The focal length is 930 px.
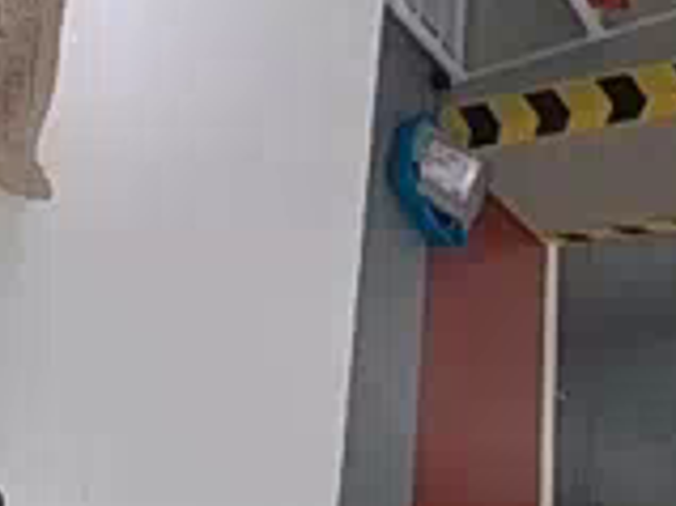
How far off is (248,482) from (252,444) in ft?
0.055

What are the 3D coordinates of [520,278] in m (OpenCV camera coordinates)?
(0.596, 0.083, 2.990)

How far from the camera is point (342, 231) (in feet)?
1.619

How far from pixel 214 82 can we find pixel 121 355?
0.455 feet

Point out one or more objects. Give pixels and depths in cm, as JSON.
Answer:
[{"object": "towel", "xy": [19, 10], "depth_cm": 31.8}]

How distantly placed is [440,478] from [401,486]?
266 millimetres

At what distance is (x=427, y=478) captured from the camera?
2.344 metres

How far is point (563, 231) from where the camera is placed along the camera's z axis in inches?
116.23

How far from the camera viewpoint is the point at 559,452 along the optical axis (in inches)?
123.37

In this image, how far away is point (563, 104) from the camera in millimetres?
2295

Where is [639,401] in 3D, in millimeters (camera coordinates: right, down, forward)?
(1332, 656, 4026)

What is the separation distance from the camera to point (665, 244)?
4741 mm

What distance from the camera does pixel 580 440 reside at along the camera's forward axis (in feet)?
10.935

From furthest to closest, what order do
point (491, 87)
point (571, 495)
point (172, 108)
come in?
1. point (571, 495)
2. point (491, 87)
3. point (172, 108)

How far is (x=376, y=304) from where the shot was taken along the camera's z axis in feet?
7.076

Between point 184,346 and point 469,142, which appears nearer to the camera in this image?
point 184,346

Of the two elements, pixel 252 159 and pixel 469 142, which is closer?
pixel 252 159

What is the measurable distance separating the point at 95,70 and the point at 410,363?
1.956 m
